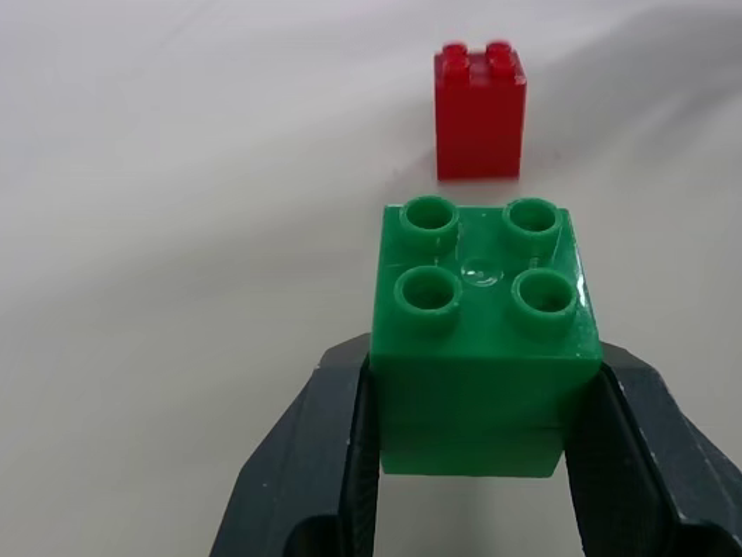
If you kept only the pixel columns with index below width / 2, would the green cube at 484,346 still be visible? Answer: no
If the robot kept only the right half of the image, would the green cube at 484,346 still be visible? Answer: yes
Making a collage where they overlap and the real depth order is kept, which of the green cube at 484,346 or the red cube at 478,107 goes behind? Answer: the red cube
